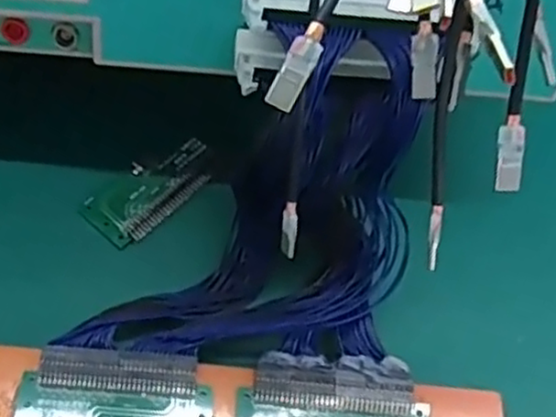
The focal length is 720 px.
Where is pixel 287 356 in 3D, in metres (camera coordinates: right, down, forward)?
(0.004, 0.078, 0.374)

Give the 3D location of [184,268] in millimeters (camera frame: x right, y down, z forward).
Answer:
(-55, 35, 411)

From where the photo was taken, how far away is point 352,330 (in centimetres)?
38.8

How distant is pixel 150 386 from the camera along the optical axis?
1.177 feet

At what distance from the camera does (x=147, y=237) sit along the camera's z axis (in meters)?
0.415

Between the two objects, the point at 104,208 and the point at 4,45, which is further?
the point at 104,208

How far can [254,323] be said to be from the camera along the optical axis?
0.387 meters

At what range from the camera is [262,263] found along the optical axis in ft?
1.327

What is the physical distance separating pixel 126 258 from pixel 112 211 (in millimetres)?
32

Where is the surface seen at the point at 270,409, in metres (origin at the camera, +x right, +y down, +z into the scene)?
(-0.004, 0.102, 0.363)

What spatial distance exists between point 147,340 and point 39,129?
0.584 ft

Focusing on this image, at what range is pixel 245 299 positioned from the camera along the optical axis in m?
0.399

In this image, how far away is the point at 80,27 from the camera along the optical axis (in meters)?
0.355

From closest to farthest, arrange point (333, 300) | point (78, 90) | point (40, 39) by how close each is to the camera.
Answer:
1. point (40, 39)
2. point (333, 300)
3. point (78, 90)

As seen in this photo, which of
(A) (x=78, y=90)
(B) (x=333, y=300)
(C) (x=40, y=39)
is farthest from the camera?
(A) (x=78, y=90)

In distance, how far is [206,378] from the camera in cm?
36.7

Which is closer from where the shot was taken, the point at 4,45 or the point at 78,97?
the point at 4,45

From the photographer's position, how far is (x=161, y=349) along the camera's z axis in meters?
0.368

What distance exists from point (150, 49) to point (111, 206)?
101 mm

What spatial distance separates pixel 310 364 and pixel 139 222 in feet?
0.420

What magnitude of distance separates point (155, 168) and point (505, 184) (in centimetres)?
24.1

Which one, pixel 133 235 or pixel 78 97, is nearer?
pixel 133 235

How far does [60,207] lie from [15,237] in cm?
3.3
